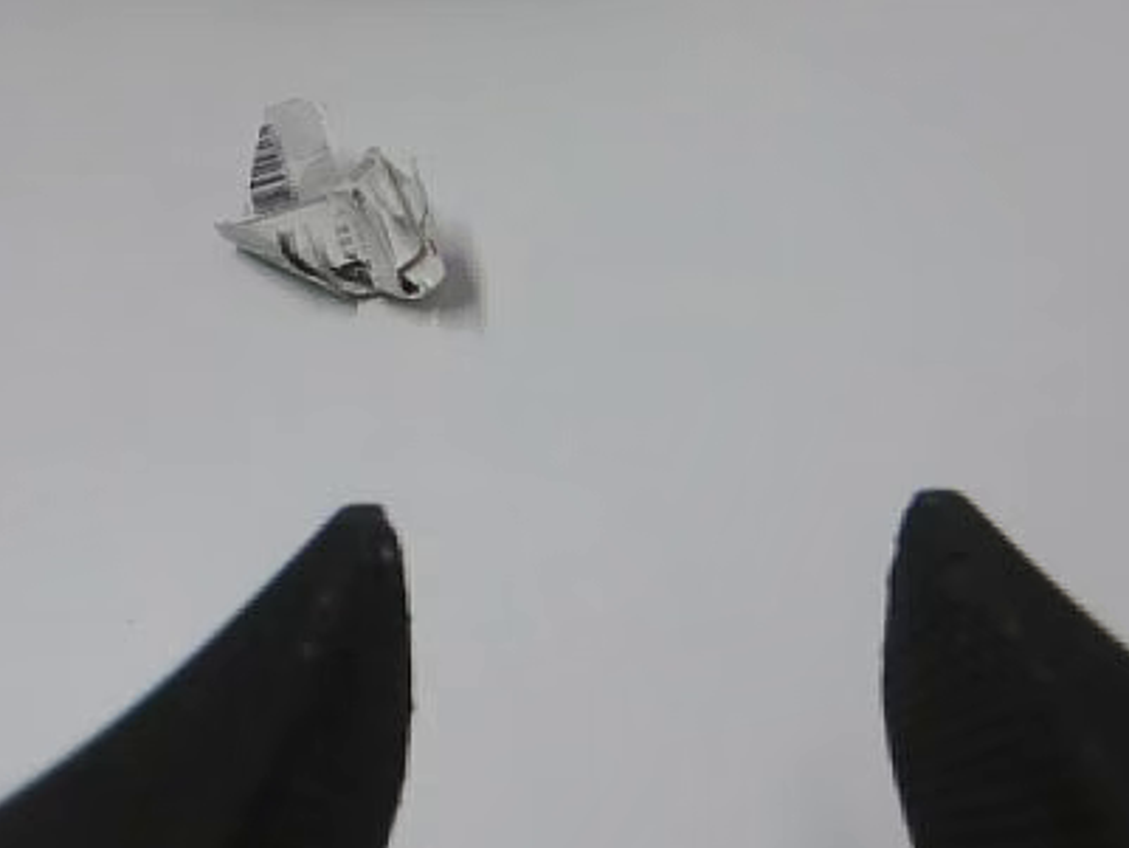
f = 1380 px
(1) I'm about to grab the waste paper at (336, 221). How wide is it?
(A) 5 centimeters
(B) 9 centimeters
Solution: A
